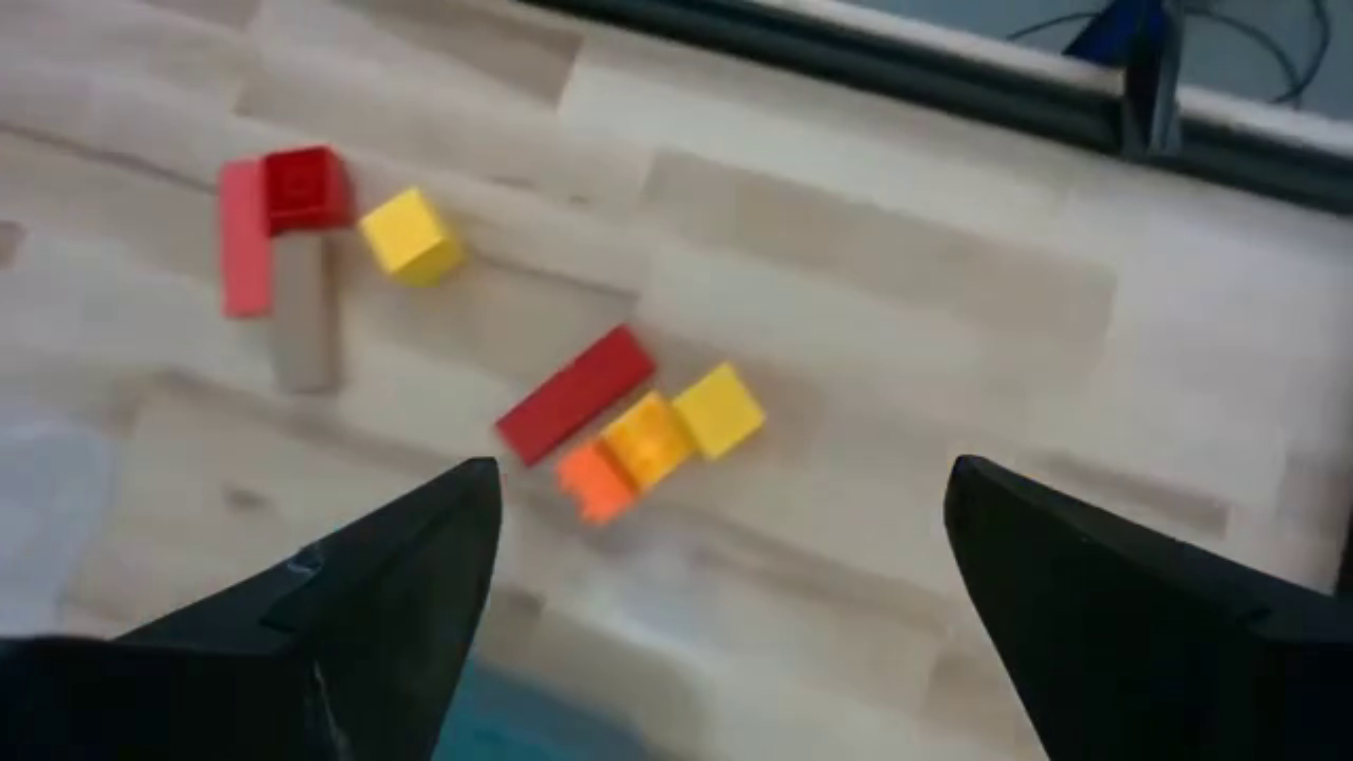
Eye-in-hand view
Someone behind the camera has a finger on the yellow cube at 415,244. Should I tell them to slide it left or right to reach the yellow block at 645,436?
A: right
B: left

A

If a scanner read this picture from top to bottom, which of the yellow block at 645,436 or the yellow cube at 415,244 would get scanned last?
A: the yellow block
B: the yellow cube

A

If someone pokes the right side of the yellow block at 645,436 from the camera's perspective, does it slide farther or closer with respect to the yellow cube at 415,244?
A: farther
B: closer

B

